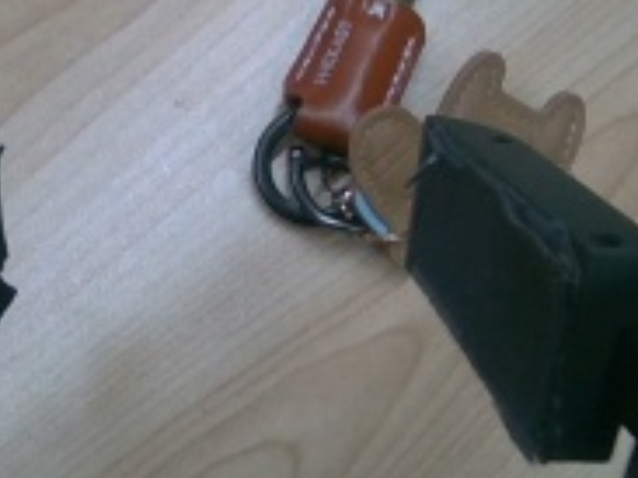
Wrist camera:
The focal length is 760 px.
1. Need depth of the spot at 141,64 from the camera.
The spot at 141,64 sits about 18.2 cm away.
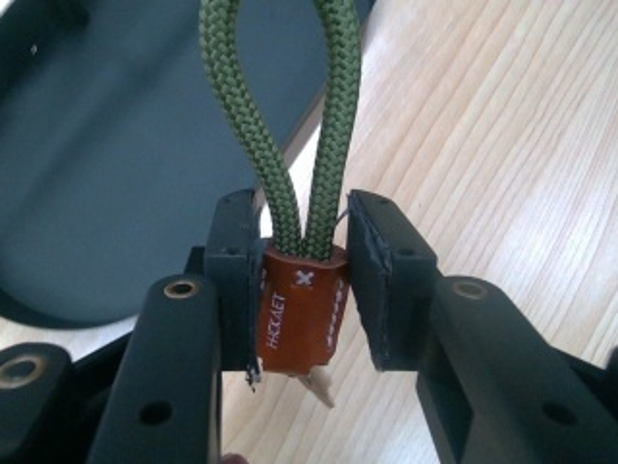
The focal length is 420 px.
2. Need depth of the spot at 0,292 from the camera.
The spot at 0,292 sits about 20.7 cm away.
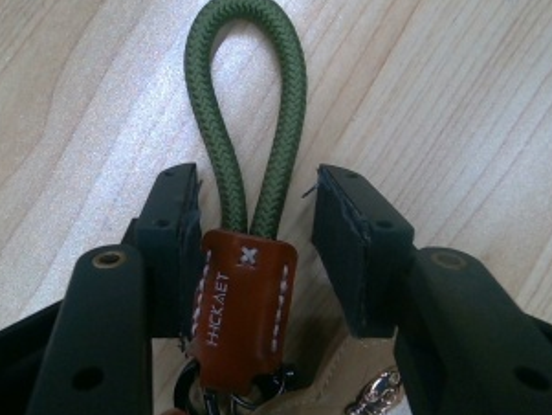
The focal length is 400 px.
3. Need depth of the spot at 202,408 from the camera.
The spot at 202,408 sits about 9.8 cm away.
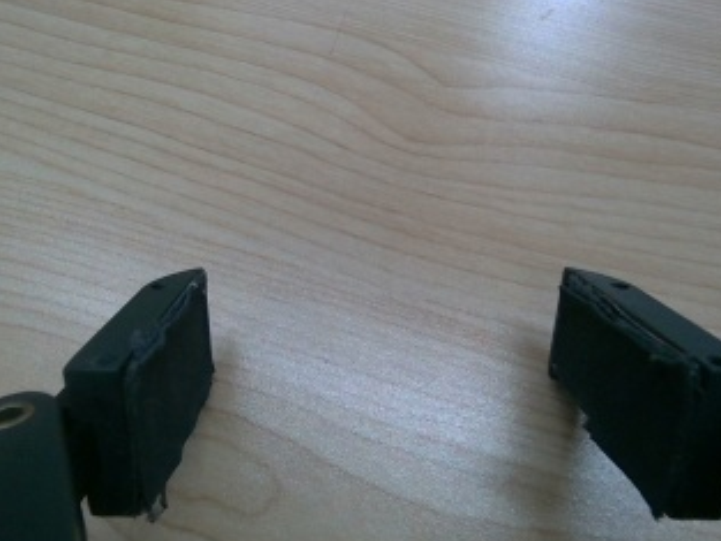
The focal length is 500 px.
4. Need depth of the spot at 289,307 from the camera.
The spot at 289,307 sits about 11.4 cm away.
